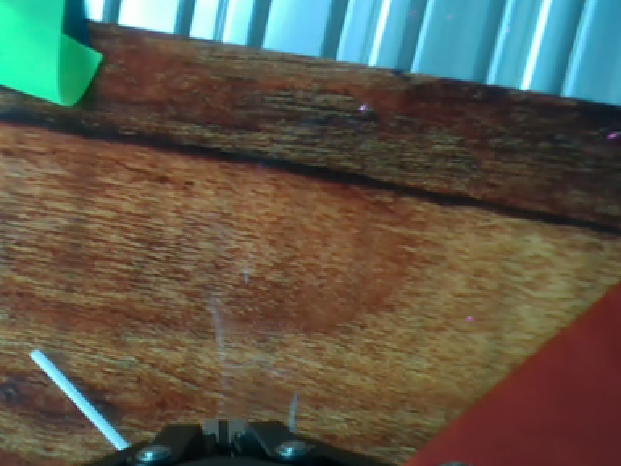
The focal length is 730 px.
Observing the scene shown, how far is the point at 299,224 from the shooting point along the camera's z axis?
40.3cm

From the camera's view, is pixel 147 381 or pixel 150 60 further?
pixel 147 381

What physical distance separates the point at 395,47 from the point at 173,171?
0.137 m

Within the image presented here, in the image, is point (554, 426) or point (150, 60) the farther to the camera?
point (554, 426)

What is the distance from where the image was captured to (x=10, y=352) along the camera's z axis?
1.350ft

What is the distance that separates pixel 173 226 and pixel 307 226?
7.5cm

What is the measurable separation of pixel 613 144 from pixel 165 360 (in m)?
0.269

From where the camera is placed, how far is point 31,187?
39.8 cm

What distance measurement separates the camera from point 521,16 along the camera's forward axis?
15.38 inches

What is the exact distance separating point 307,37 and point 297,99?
0.032 m

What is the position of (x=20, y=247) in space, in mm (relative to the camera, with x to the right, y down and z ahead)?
(-166, 8, 403)

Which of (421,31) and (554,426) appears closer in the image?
(421,31)

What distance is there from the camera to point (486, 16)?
1.280ft

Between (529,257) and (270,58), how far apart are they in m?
0.176

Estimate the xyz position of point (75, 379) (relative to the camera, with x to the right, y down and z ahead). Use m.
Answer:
(-0.137, 0.086, 0.415)

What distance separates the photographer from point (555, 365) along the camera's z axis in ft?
1.363

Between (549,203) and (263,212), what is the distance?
0.152 metres

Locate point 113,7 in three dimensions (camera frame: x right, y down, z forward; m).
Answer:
(-0.106, -0.122, 0.385)

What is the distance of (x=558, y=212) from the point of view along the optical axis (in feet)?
1.325

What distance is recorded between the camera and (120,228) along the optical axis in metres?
0.402

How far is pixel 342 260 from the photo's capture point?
1.332 ft
